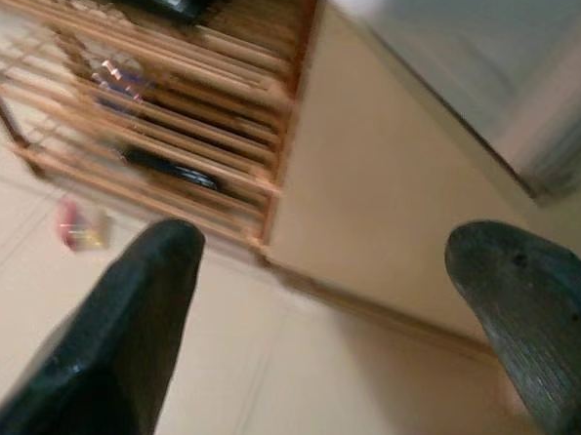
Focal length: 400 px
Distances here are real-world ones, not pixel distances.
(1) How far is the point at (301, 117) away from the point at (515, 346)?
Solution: 16.9 in
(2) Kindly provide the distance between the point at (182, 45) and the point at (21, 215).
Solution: 23.1 in
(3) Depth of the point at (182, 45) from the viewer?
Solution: 19.7 in
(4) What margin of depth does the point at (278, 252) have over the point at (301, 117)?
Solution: 12.7 in
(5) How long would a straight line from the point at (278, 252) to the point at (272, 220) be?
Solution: 4.0 in
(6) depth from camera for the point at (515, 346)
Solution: 3.1 in
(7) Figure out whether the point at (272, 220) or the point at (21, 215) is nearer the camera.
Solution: The point at (272, 220)
